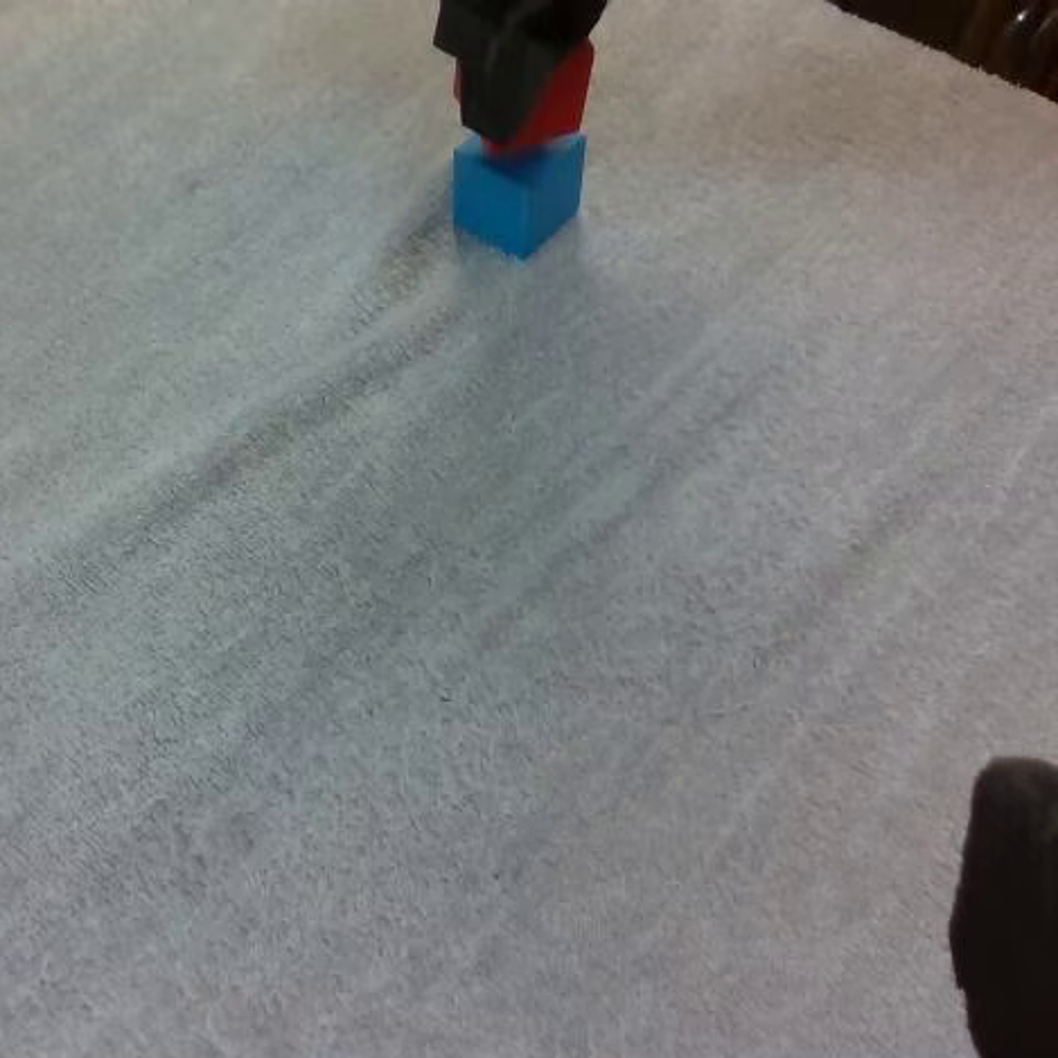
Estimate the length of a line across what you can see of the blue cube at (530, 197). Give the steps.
True size ≈ 5.3 cm
Endpoints: (454, 197), (578, 197)
Size in pixels = 578 − 454 = 124 px
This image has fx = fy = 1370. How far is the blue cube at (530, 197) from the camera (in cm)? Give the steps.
Distance from the camera = focal length × true size ÷ size in pixels = 1370 × 5.3 ÷ 124 = 58.6 cm
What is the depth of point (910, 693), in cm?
46.2
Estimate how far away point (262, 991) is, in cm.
41.6
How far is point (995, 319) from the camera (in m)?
0.555
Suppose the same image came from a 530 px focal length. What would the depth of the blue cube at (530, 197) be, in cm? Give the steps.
Distance from the camera = focal length × true size ÷ size in pixels = 530 × 5.3 ÷ 124 = 22.7 cm
